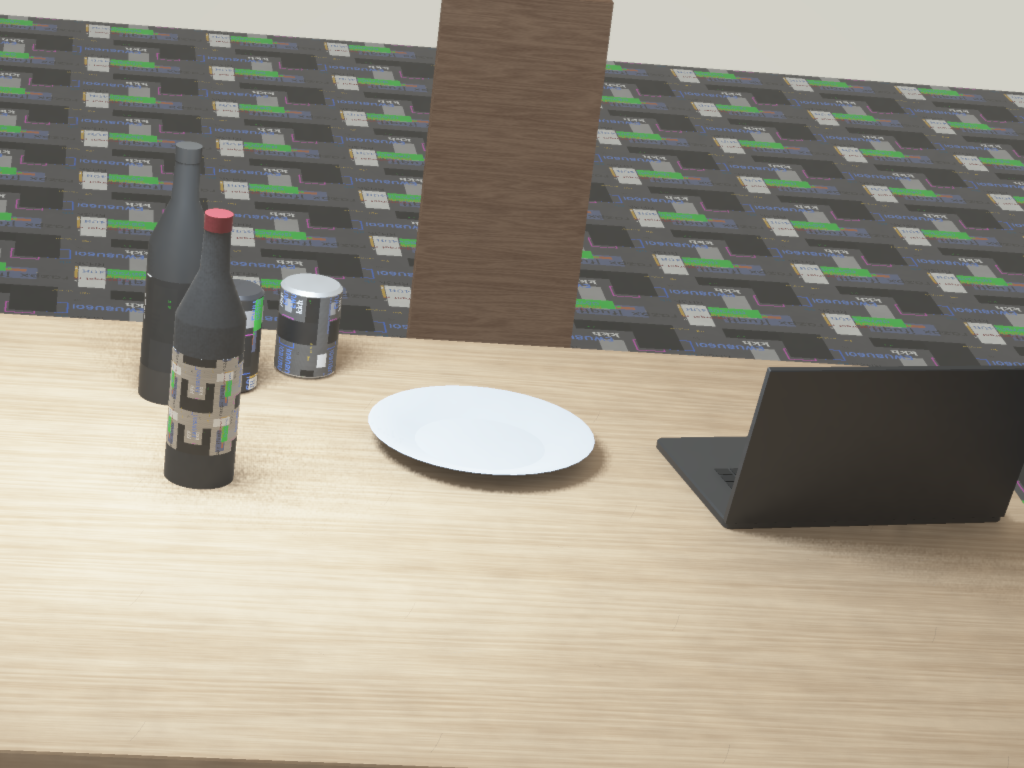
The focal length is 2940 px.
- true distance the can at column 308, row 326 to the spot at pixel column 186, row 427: 0.36 m.
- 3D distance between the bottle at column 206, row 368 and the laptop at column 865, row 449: 0.72 m.
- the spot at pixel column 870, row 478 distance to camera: 3.23 m.
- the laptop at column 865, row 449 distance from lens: 3.20 m.
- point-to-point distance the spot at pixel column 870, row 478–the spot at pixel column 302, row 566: 0.65 m.
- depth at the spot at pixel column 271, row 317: 5.92 m.
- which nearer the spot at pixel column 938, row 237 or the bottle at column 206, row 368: The bottle at column 206, row 368.
